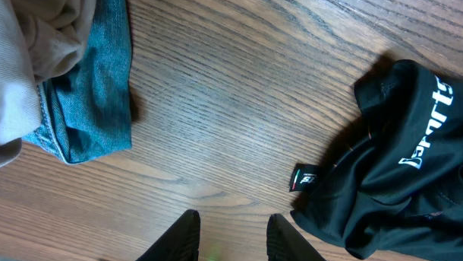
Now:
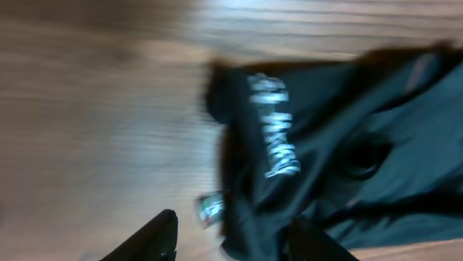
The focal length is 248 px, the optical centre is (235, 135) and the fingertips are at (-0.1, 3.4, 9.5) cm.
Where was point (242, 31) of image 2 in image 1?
[423, 36]
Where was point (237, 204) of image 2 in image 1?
[340, 180]
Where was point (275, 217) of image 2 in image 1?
[372, 201]
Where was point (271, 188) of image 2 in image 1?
[391, 173]
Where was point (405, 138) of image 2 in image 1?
out of view
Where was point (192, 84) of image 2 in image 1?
[355, 66]
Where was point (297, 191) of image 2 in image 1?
[409, 185]
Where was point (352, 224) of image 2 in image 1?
[428, 232]
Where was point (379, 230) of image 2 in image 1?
[449, 246]
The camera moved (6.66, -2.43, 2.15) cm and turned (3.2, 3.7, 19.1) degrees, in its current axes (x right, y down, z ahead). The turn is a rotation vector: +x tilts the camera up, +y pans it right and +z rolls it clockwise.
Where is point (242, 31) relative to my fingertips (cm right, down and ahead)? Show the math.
Same point in image 1: (423, 36)
Lens distortion: small
Without the rotation = (423, 36) rotated by (-3.2, -3.7, -19.1) degrees = (358, 6)
Shift in x = 358 − 242 = 116 px
Pixels from centre = 358 − 235 = 123 px
Depth = (focal length × move right − pixels from centre × move ahead) ÷ shift = (248 × 6.66 − 123 × 2.15) ÷ 116 = (1651.68 − 264.45) ÷ 116 = 1387.23 ÷ 116 = 12.0 cm
Right of the camera = (x − centre x) × depth ÷ focal length = (242 − 235) × 12.0 ÷ 248 = 0.3 cm
Down from the camera = (y − centre y) × depth ÷ focal length = (31 − 135) × 12.0 ÷ 248 = -5.0 cm
From the fingertips = (right, down, depth) − fingertips = (0.3, -5.0, 12.0) − (-0.1, 3.4, 9.5) = (0.4, -8.4, 2.5) cm
If I closed now, would that point be between the fingertips? no
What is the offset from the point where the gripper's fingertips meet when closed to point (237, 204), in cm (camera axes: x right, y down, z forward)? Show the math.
Same point in image 1: (340, 180)
Lens distortion: small
Without the rotation = (340, 180) rotated by (-3.2, -3.7, -19.1) degrees = (333, 159)
Shift in x = 333 − 237 = 96 px
Pixels from centre = 333 − 235 = 98 px
Depth = (focal length × move right − pixels from centre × move ahead) ÷ shift = (248 × 6.66 − 98 × 2.15) ÷ 96 = (1651.68 − 210.7) ÷ 96 = 1440.98 ÷ 96 = 15.0 cm
Right of the camera = (x − centre x) × depth ÷ focal length = (237 − 235) × 15.0 ÷ 248 = 0.1 cm
Down from the camera = (y − centre y) × depth ÷ focal length = (204 − 135) × 15.0 ÷ 248 = 4.2 cm
From the fingertips = (right, down, depth) − fingertips = (0.1, 4.2, 15.0) − (-0.1, 3.4, 9.5) = (0.2, 0.8, 5.5) cm
If I closed now, would that point be between the fingertips? no
